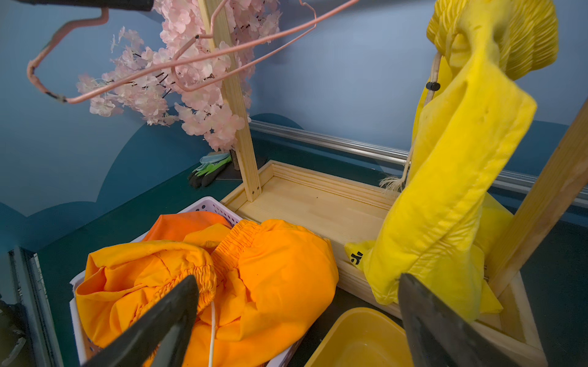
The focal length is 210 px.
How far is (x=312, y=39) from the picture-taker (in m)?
0.605

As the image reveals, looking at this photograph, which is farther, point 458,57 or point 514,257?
point 514,257

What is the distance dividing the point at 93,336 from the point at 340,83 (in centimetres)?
69.2

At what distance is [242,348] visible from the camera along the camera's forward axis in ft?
0.821

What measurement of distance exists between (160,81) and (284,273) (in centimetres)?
52.8

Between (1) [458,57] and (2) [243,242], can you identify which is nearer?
(1) [458,57]

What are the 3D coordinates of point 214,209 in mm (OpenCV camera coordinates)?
(-192, 85, 495)

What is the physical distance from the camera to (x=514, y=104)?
9.3 cm

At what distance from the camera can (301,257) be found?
11.12 inches

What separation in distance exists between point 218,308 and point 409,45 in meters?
0.615

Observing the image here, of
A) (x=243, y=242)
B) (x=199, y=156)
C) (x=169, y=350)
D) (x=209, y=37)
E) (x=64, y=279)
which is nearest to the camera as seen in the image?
(x=169, y=350)

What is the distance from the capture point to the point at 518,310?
28.0 centimetres

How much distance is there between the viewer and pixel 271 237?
33.3cm

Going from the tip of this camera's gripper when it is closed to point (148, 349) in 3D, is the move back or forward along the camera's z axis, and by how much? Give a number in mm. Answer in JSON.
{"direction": "back", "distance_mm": 29}

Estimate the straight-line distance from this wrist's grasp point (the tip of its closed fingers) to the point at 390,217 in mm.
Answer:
112

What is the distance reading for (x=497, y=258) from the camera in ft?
1.063

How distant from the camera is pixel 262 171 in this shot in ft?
2.092

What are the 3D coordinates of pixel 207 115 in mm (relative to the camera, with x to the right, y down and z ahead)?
(-162, -99, 383)

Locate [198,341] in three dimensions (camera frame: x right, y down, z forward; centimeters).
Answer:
(-12.1, 20.1, 26.1)

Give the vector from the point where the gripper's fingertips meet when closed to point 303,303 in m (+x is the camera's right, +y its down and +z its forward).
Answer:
(0.011, 0.099, 0.156)

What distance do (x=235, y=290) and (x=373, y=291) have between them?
184 millimetres

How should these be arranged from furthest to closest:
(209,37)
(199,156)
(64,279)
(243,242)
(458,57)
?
(199,156) > (64,279) > (209,37) > (243,242) > (458,57)

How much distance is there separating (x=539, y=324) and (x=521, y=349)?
0.108 meters

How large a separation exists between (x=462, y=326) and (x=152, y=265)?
34.4cm

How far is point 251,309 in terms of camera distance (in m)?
0.246

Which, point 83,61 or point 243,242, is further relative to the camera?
point 83,61

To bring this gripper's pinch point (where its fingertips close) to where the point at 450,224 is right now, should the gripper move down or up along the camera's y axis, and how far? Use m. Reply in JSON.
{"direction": "up", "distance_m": 0.020}
